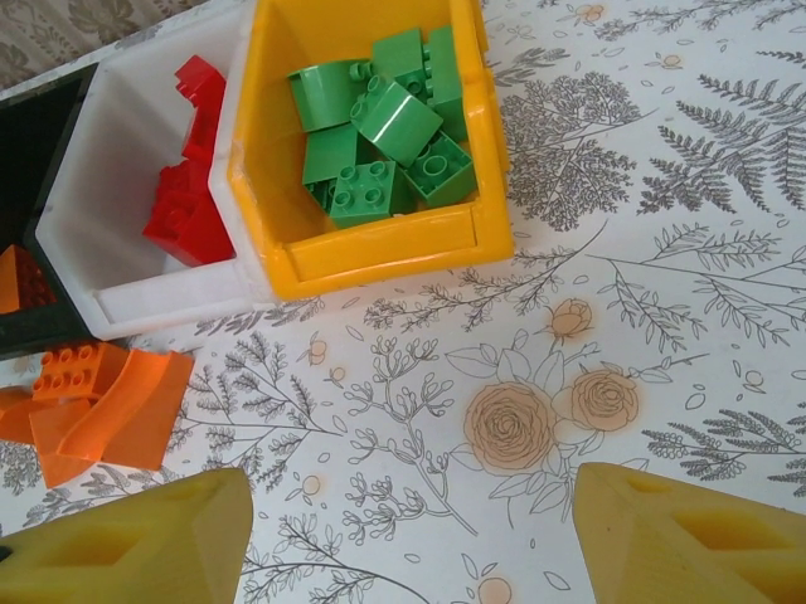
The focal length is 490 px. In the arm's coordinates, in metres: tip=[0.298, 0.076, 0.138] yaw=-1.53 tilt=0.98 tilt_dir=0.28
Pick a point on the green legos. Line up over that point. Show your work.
Green legos: pixel (384, 144)
Spot straight below the gripper: (517, 529)
Error right in the image ~ -0.040 m
Error up in the image ~ 0.183 m
Image right, in the arm's axes = (cos(yaw), sin(yaw)) = (cos(-1.53), sin(-1.53)) = (0.041, -0.999)
Image up, in the arm's axes = (-sin(yaw), cos(yaw)) = (0.999, 0.041)
Move = error right * image right + error up * image up = -0.040 * (0.041, -0.999) + 0.183 * (0.999, 0.041) = (0.181, 0.047) m
New position = tip + move = (0.298, 0.076) + (0.181, 0.047) = (0.479, 0.123) m
Length of the move = sqrt(0.181**2 + 0.047**2) = 0.187 m
Lined up before moving (within 0.02 m)? 0.187 >= 0.02, so no
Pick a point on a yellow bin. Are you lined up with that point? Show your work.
Yellow bin: pixel (379, 246)
Spot straight below the gripper: (517, 529)
Error right in the image ~ -0.042 m
Error up in the image ~ 0.119 m
Image right, in the arm's axes = (cos(yaw), sin(yaw)) = (cos(-1.53), sin(-1.53)) = (0.041, -0.999)
Image up, in the arm's axes = (-sin(yaw), cos(yaw)) = (0.999, 0.041)
Move = error right * image right + error up * image up = -0.042 * (0.041, -0.999) + 0.119 * (0.999, 0.041) = (0.117, 0.047) m
New position = tip + move = (0.298, 0.076) + (0.117, 0.047) = (0.415, 0.123) m
Length of the move = sqrt(0.117**2 + 0.047**2) = 0.126 m
Lined up (within 0.02 m)? 0.126 >= 0.02, so no
